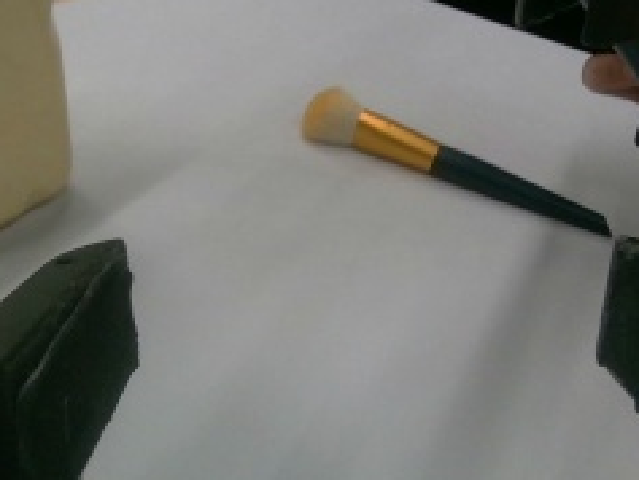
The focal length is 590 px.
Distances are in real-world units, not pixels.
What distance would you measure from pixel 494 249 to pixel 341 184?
0.268 ft

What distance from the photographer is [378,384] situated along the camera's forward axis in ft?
0.687

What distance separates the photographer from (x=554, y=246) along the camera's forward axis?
29.0 cm

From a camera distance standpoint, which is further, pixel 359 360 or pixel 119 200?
pixel 119 200

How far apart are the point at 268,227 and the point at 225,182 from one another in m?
0.038

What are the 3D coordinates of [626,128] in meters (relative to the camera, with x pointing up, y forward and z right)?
(0.078, 0.410, 0.214)

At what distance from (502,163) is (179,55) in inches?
8.47

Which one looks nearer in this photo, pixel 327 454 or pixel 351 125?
pixel 327 454

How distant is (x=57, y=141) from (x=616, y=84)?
229 millimetres

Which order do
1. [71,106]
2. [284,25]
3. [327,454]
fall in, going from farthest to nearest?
[284,25] → [71,106] → [327,454]

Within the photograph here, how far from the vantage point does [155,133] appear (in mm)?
304

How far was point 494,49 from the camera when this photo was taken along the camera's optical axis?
48.0 cm

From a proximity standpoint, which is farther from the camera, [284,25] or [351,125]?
[284,25]

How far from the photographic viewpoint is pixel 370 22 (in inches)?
18.82

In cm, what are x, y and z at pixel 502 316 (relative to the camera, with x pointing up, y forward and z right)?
(-3.2, 24.7, 7.7)

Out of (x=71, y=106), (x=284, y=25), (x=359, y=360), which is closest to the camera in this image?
(x=359, y=360)

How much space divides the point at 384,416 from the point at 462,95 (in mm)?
268

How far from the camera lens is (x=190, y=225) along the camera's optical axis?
10.04 inches

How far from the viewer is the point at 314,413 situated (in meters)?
0.196

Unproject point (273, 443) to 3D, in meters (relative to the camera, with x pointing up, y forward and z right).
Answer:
(-0.064, 0.185, -0.015)

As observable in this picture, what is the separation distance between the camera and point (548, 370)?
0.228 meters

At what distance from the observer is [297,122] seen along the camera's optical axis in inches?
13.29
